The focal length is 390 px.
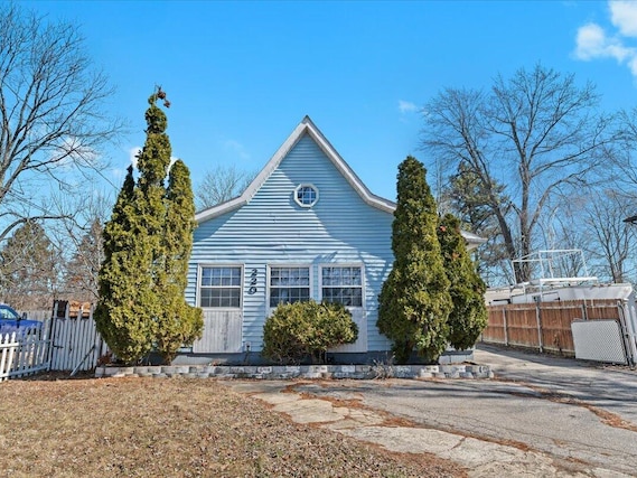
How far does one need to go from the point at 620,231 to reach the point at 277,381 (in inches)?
1339

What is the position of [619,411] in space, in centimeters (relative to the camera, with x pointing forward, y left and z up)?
(625, -475, -272)

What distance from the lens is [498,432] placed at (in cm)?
508

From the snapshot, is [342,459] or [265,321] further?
[265,321]

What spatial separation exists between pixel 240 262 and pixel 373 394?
16.9 ft

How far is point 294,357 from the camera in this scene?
9.71 m

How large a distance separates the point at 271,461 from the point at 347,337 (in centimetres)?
605

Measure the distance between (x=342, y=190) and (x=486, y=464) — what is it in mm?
8251

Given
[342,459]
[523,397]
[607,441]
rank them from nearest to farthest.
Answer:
[342,459] → [607,441] → [523,397]

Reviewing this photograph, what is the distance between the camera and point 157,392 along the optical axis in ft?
23.5

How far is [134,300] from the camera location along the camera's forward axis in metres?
8.66

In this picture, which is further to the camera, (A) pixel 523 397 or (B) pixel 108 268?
(B) pixel 108 268

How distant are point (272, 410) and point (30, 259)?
59.9 feet

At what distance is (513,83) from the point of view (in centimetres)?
2706

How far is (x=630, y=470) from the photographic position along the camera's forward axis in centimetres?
393

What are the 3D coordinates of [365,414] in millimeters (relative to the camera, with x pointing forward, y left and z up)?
(5926, -712, -2674)

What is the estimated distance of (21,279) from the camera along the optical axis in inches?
803

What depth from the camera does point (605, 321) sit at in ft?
36.4

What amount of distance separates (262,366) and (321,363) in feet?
5.03

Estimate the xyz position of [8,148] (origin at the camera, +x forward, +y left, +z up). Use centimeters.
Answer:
(1602, 1306, 381)

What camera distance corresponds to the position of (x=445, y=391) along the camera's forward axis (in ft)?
25.1

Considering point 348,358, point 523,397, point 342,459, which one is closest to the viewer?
point 342,459

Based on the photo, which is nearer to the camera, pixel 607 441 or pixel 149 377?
pixel 607 441
